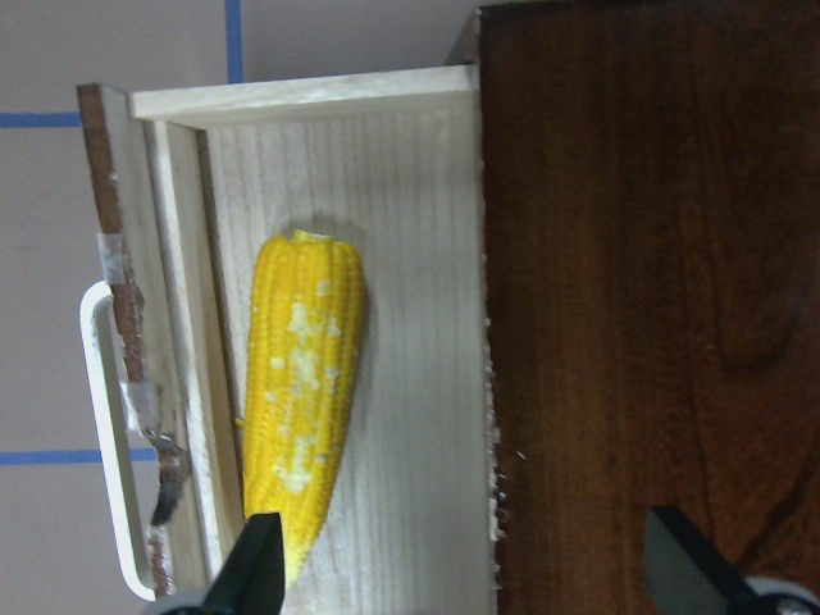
[request] how much further forward from fingertips to the drawer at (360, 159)
[reply] Around 15.1 centimeters.
[request] Which direction, left or right, aligns the end effector with the drawer?
[reply] Left.
[request] In the wrist cam view, is the drawer up or down from where the gripper points, and by how much?
[reply] Up 11.6 centimeters.
